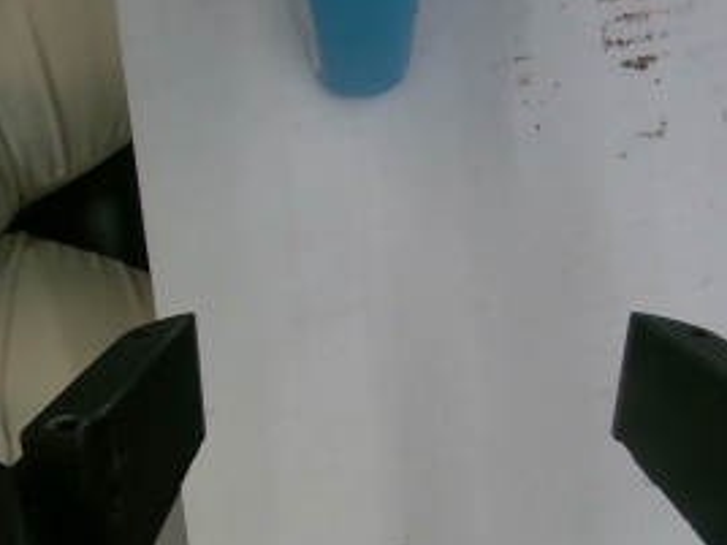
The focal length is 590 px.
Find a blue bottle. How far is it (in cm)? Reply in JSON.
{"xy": [356, 23], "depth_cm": 19.8}
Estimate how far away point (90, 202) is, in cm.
48.6
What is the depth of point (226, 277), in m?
0.270
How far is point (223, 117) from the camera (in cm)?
27.0
